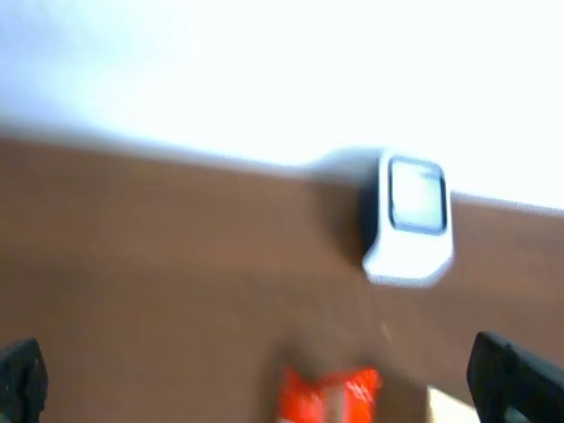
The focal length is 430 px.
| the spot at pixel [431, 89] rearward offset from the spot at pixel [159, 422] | 4.1 in |
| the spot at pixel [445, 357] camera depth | 18.8 in |
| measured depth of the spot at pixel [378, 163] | 19.0 in |
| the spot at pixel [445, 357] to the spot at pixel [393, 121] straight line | 10.5 in |
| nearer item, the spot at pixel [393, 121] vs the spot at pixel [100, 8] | the spot at pixel [100, 8] |
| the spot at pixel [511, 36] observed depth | 16.1 in |
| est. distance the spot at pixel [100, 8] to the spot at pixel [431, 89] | 13.1 in |
